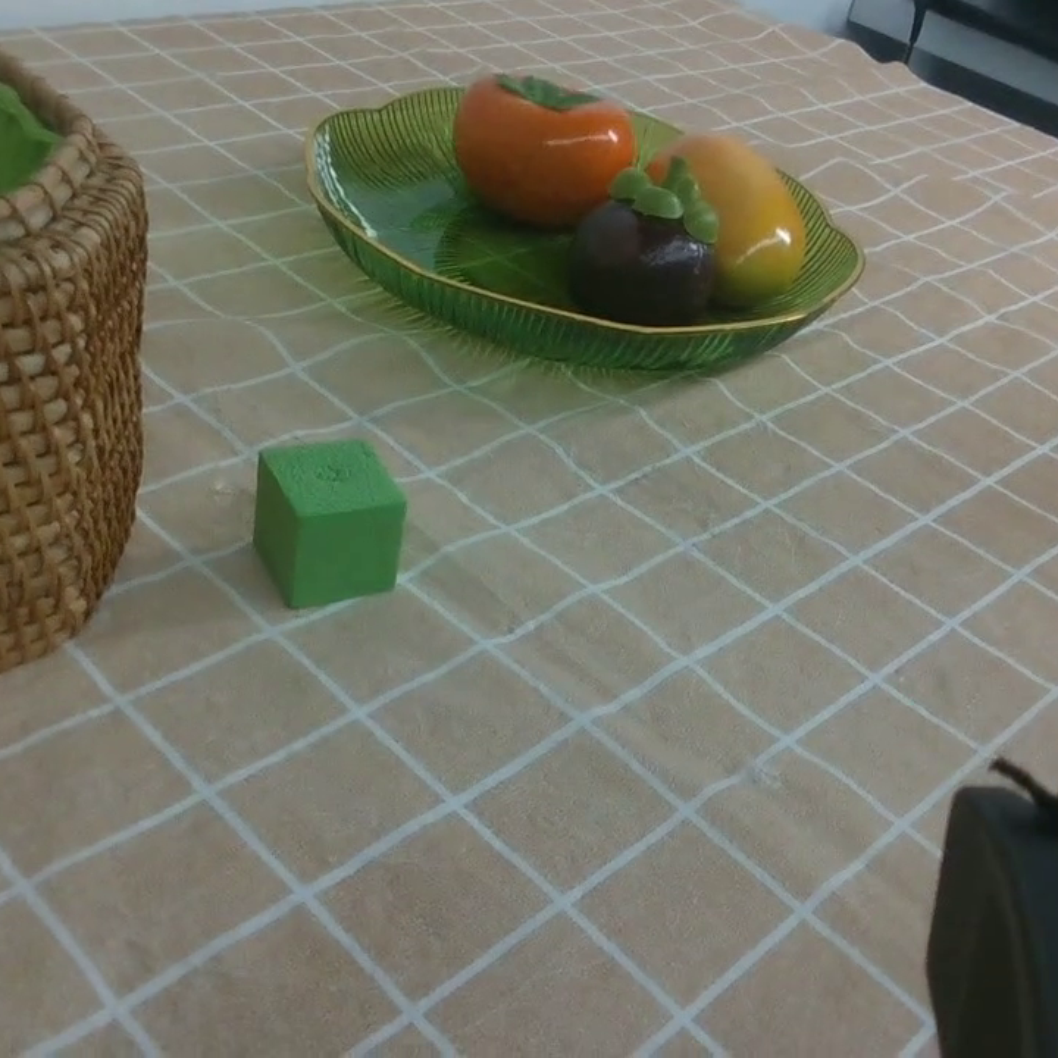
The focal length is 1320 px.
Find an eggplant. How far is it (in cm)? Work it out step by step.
Pixel: (641, 254)
Opposite edges: (570, 242), (714, 242)
Span in pixels = 714 - 570 = 144 px
Physical span: about 6.1 cm
Depth = focal length * physical span / span in pixels = 1320 * 6.1 / 144 = 55.9 cm
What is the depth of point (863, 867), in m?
0.361
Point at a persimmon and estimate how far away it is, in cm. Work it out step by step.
Pixel: (544, 137)
Opposite edges: (518, 220), (560, 87)
Span in pixels = sqrt((560 - 518)^2 + (220 - 87)^2) = 139 px
Physical span: about 6.3 cm
Depth = focal length * physical span / span in pixels = 1320 * 6.3 / 139 = 59.8 cm
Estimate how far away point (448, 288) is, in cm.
52.6
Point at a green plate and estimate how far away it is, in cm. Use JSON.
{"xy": [426, 240], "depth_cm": 63.2}
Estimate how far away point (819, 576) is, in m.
0.477
